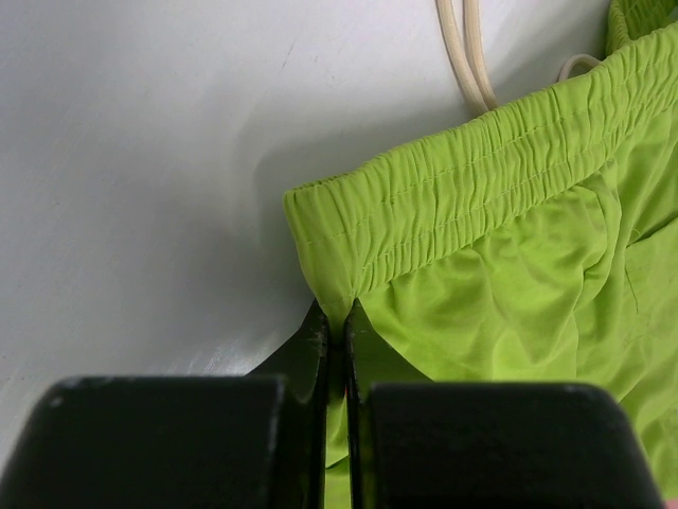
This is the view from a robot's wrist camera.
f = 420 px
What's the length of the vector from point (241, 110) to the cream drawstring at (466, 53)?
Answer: 104 mm
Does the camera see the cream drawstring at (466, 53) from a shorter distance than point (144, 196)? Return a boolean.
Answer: false
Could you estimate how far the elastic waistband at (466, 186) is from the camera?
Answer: 161 mm
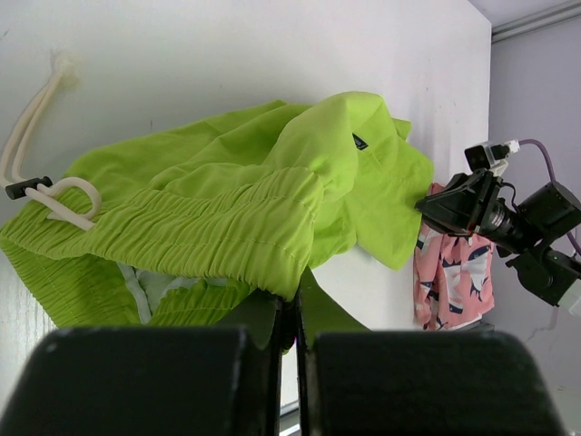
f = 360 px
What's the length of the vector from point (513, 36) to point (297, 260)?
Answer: 1024 mm
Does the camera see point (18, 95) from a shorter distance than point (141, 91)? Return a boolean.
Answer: true
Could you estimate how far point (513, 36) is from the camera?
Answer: 856 mm
